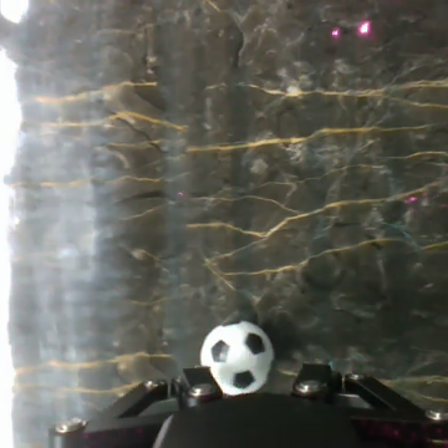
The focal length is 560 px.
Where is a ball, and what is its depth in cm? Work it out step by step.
Pixel: (237, 356)
Edges: (215, 328), (263, 384)
Span in pixels = sqrt((263 - 215)**2 + (384 - 328)**2) = 74 px
Actual span ~ 3.5 cm
Depth = focal length * actual span / span in pixels = 560 * 3.5 / 74 = 26.5 cm
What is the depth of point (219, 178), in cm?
29.9
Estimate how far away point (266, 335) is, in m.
0.296
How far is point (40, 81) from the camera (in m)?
0.315
